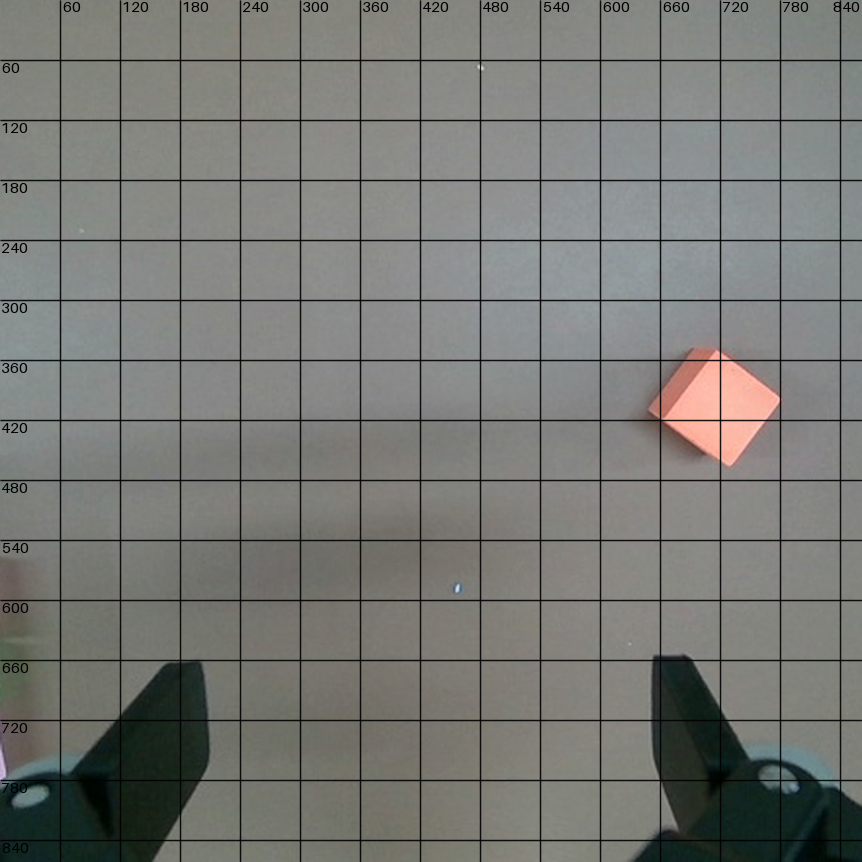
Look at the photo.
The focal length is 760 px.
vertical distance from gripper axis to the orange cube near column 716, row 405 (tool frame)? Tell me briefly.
10 millimetres up in the wrist view.
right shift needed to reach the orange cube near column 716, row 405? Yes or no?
yes
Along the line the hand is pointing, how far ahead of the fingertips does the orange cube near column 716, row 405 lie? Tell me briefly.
Roughly 371 millimetres ahead of the tips.
